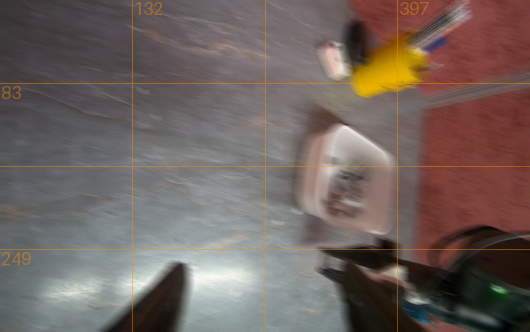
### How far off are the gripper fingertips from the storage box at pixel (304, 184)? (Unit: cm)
24.3 cm

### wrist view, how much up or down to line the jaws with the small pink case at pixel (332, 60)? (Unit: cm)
up 9.5 cm

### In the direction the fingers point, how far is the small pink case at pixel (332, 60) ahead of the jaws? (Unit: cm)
36.1 cm

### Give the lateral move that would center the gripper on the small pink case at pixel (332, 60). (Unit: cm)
right 14.2 cm

